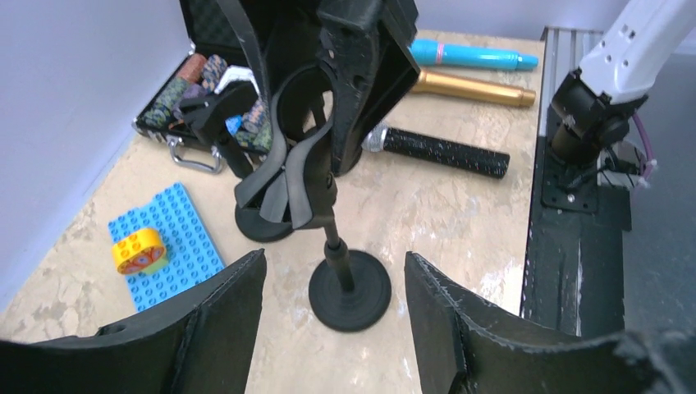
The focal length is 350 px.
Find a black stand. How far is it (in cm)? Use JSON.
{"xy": [349, 282], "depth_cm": 43.5}
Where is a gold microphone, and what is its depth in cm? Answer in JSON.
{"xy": [436, 82], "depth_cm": 60.4}
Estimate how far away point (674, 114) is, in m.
0.54
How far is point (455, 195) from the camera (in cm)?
52.7
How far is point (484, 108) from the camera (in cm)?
60.1
